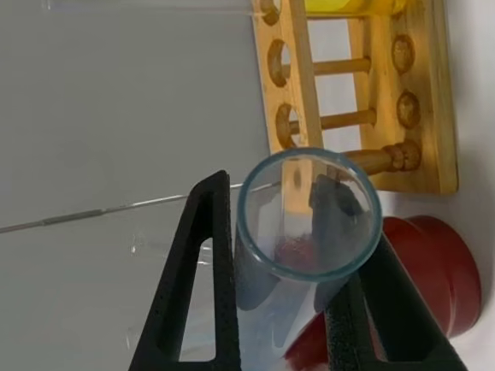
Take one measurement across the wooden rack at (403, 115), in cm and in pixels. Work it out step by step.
True span: about 9.5 cm
Opposite edges: (258, 57), (446, 41)
Span in pixels = sqrt((446 - 258)^2 + (57 - 41)^2) = 189 px
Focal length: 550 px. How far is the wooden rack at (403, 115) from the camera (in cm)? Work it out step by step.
Distance from the camera = focal length * true span / span in pixels = 550 * 9.5 / 189 = 27.6 cm
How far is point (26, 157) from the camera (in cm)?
41.6
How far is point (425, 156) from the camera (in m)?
0.29
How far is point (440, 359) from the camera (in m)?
0.08
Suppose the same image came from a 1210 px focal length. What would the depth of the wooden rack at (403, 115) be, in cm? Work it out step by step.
Distance from the camera = focal length * true span / span in pixels = 1210 * 9.5 / 189 = 60.8 cm
